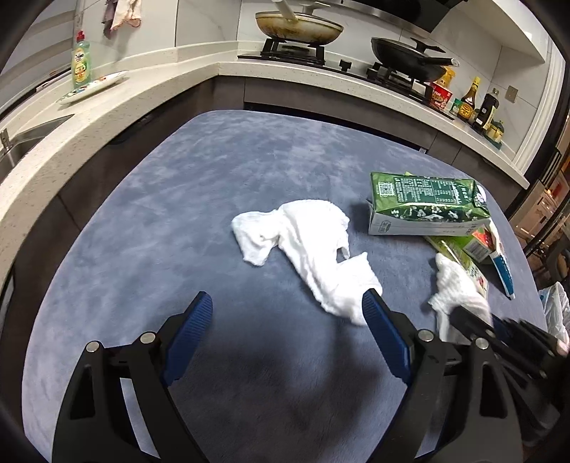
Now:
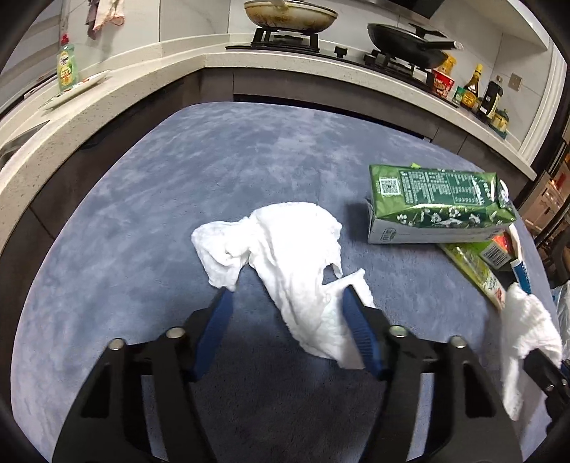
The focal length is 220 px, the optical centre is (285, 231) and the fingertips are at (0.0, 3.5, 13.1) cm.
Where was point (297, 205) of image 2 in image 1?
[315, 202]
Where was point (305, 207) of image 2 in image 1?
[321, 204]
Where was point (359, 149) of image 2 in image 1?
[361, 158]
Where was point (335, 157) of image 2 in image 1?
[341, 165]
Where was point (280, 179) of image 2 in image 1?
[296, 182]
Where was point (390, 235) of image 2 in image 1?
[386, 227]
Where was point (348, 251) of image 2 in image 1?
[353, 239]
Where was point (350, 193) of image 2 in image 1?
[354, 195]
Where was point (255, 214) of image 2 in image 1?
[282, 208]
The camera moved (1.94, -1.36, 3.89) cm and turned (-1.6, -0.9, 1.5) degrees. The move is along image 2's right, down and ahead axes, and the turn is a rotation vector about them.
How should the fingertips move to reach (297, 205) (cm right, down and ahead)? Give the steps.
Same point in image 1: (315, 202)
Lens distortion: small
Corrected for the turn = (315, 202) rotated by (1.6, 0.9, -1.5) degrees = (318, 195)
Parallax in x = 318 - 297 = 21 px
Pixels from centre = 318 - 285 = 33 px
Depth = (focal length * move right - pixels from centre * move ahead) / parallax = (220 * 1.94 - 33 * 3.89) / 21 = (426.8 - 128.37) / 21 = 298.43 / 21 = 14.2 cm
Right of the camera = (x - centre x) * depth / focal length = (297 - 285) * 14.2 / 220 = 0.8 cm
Down from the camera = (y - centre y) * depth / focal length = (205 - 231) * 14.2 / 220 = -1.7 cm
From the fingertips = (right, down, depth) - fingertips = (0.8, -1.7, 14.2) - (0.0, 3.5, 13.1) = (0.8, -5.2, 1.1) cm
Between the fingers? no
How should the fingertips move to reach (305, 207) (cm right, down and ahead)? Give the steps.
Same point in image 1: (321, 204)
Lens distortion: small
Corrected for the turn = (321, 204) rotated by (1.6, 0.9, -1.5) degrees = (324, 197)
Parallax in x = 324 - 305 = 19 px
Pixels from centre = 324 - 285 = 39 px
Depth = (focal length * move right - pixels from centre * move ahead) / parallax = (220 * 1.94 - 39 * 3.89) / 19 = (426.8 - 151.71) / 19 = 275.09 / 19 = 14.5 cm
Right of the camera = (x - centre x) * depth / focal length = (305 - 285) * 14.5 / 220 = 1.3 cm
Down from the camera = (y - centre y) * depth / focal length = (207 - 231) * 14.5 / 220 = -1.6 cm
From the fingertips = (right, down, depth) - fingertips = (1.3, -1.6, 14.5) - (0.0, 3.5, 13.1) = (1.3, -5.1, 1.4) cm
Between the fingers? no
